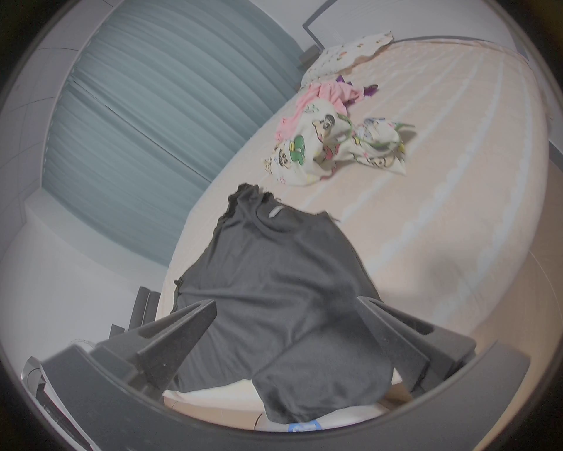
- What's the camera depth reading for the surface at (354, 349)? Report lengths in centimetres. Tell me briefly.
- Approximately 9.9 cm.
- What is the distance between the camera and the surface at (237, 336)? Report lengths in centimetres. Tell me briefly.
- Looks like 20.0 cm.
- Check the photo: how much farther is the surface at (355, 184) than the surface at (313, 349)? Report lengths in centimetres. Tell me briefly.
- By about 8.4 cm.
- Given the surface at (333, 305) and the surface at (322, 218), return the one closer to the camera. Tell me briefly.
- The closer one is the surface at (333, 305).
- What's the distance between the surface at (267, 233) and the surface at (237, 336)? Report lengths in centimetres. Tell me briefly.
- approx 18.0 cm
- From the camera's point of view, is the surface at (267, 233) more than 14 cm away? Return a boolean.
- true
- need distance the surface at (313, 349) to the surface at (333, 305)
Report lengths in centimetres. Tell me briefly.
- I'd say 4.8 cm.
